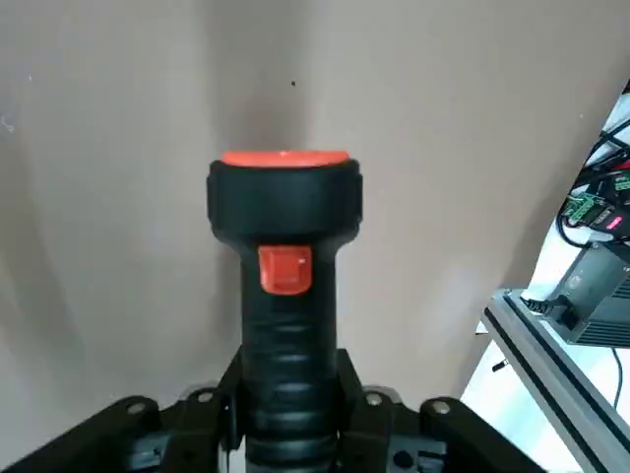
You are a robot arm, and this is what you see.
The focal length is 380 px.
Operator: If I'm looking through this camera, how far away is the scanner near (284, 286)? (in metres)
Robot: ~0.111 m.
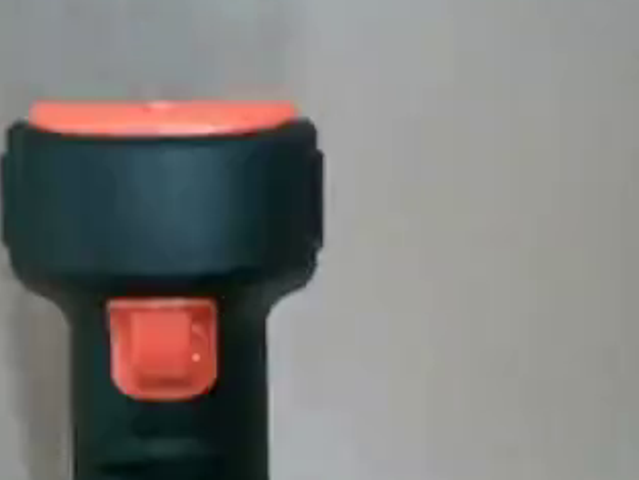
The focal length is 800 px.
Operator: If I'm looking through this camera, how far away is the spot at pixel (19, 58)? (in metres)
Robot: ~0.231 m.
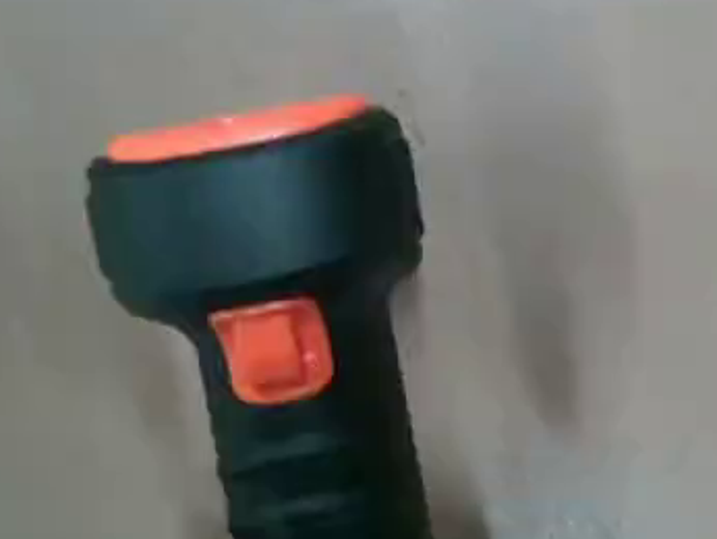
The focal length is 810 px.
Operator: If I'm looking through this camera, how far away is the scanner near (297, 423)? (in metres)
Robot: ~0.117 m.
